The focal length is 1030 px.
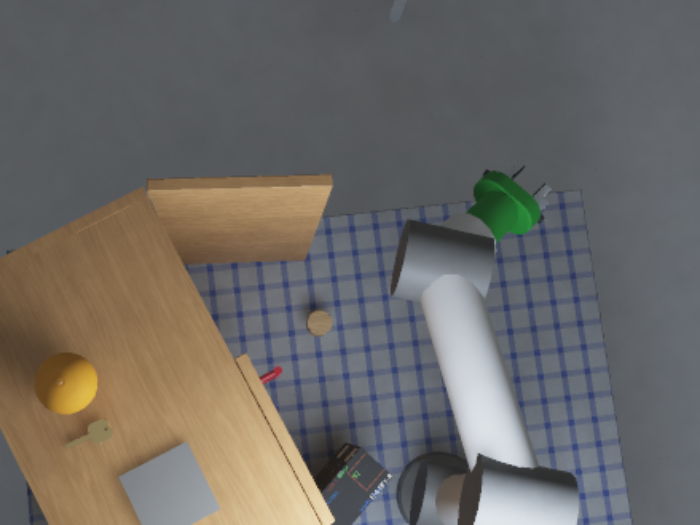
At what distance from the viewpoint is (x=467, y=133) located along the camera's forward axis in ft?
8.68

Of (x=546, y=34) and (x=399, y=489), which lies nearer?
(x=399, y=489)

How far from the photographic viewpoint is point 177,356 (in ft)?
3.60

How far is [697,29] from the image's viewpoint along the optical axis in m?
2.75

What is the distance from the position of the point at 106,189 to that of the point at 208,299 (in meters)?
0.97

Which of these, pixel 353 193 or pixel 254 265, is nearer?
pixel 254 265

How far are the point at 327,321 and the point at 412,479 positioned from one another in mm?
282

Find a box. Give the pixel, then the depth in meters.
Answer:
(346, 492), 1.421 meters

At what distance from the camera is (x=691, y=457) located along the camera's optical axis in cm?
258.2

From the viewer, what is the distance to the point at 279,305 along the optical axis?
1.68m

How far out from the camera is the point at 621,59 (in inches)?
106.91

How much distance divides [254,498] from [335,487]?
1.159 ft

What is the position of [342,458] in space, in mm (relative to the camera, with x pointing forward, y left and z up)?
(1516, 12, -289)

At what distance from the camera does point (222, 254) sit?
1586mm

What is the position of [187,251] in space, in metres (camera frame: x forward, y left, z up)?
(1.539, 0.243, 0.017)

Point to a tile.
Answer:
(169, 493)

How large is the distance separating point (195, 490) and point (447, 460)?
2.117 feet

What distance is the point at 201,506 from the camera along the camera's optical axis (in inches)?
42.25
